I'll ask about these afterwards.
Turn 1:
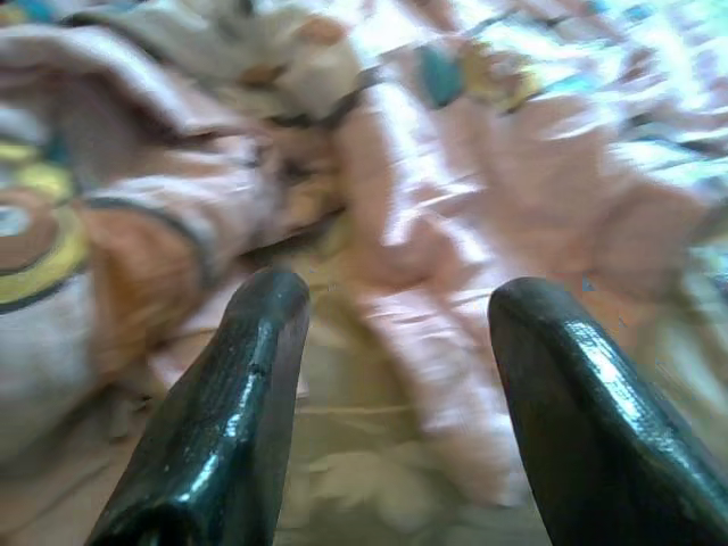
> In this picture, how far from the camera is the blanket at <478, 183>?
Approximately 12.7 inches.
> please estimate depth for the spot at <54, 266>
Approximately 7.3 inches.
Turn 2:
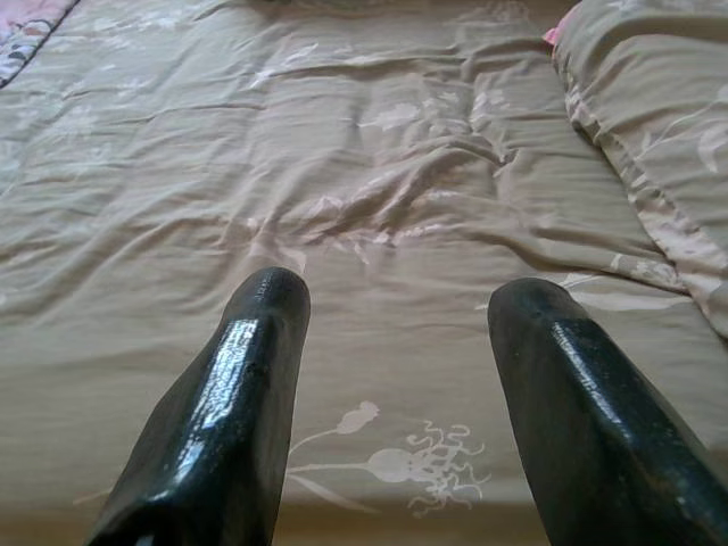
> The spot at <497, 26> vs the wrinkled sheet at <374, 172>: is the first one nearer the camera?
No.
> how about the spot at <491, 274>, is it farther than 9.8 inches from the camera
Yes.
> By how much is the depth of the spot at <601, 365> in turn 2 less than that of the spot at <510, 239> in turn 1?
9.5 inches.
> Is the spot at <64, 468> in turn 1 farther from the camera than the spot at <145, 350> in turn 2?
No.
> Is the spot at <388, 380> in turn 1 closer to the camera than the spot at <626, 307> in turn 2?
Yes.
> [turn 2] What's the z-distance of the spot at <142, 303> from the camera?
Approximately 15.5 inches.
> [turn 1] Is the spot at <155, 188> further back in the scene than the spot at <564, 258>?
No.
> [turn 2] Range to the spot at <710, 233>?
Approximately 13.1 inches.
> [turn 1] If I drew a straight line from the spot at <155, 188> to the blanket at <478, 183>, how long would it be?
Approximately 8.2 inches.
